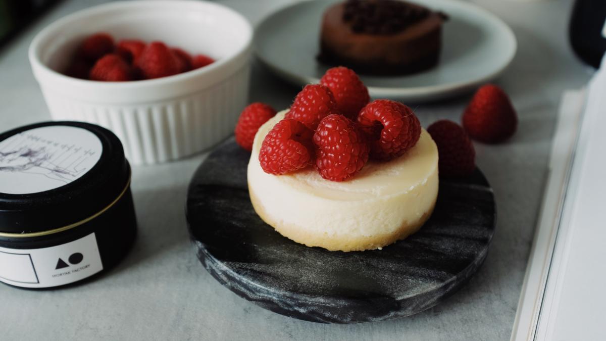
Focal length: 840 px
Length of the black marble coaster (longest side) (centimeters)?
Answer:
approximately 10.2 centimeters
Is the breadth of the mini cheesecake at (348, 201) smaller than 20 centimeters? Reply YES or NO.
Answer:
YES
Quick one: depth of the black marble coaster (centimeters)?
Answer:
approximately 29.4 centimeters
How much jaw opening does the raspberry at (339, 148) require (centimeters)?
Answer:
approximately 1.8 centimeters
